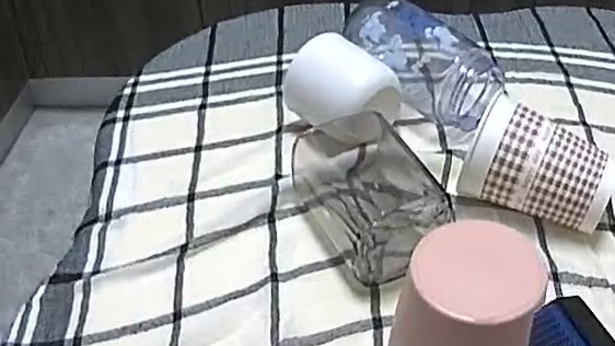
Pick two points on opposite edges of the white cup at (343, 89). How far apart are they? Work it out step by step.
Real size ~ 6.3 cm
Endpoints: (317, 129), (367, 54)
Size in the image = sqrt((367 - 317)**2 + (129 - 54)**2) = 90 px
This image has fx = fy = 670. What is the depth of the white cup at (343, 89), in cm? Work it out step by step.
Distance from the camera = focal length * real size / size in the image = 670 * 6.3 / 90 = 46.9 cm
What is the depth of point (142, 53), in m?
1.283
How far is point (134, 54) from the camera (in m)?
1.291
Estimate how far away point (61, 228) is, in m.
1.143
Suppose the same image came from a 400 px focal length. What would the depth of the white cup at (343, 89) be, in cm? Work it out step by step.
Distance from the camera = focal length * real size / size in the image = 400 * 6.3 / 90 = 28.0 cm
